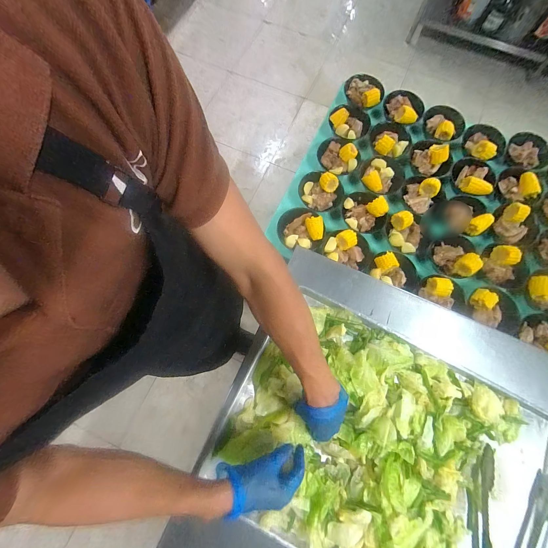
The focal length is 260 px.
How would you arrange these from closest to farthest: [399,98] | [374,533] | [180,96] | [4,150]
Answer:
[4,150], [180,96], [374,533], [399,98]

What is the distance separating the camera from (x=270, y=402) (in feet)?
1.719

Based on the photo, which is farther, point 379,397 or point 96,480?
point 379,397

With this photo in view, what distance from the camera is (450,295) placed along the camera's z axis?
0.706 m

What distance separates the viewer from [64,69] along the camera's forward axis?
0.432 feet

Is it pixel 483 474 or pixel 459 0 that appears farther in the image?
pixel 459 0

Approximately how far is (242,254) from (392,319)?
47.5 cm

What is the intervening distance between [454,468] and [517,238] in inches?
27.27

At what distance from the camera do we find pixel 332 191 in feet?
2.573

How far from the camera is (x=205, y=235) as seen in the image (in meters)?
0.257

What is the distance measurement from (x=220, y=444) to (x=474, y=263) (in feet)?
2.577

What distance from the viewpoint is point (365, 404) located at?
1.690 ft

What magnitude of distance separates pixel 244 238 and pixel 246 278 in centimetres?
6.0

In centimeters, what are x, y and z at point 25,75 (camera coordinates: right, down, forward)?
(-11.5, -9.2, 11.8)

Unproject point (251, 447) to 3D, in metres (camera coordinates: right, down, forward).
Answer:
(-0.044, 0.338, 0.498)

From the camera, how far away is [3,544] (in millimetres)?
1132

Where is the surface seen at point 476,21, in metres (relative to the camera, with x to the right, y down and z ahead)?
(1.457, -1.819, 1.840)

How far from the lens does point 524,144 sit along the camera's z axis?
852 mm

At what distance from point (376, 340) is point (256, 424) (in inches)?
12.25

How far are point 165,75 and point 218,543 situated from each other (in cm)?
73.2

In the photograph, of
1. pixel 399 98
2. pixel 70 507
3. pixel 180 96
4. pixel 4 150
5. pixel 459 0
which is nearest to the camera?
pixel 4 150

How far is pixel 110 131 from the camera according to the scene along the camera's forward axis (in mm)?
157

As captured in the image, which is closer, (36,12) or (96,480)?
(36,12)
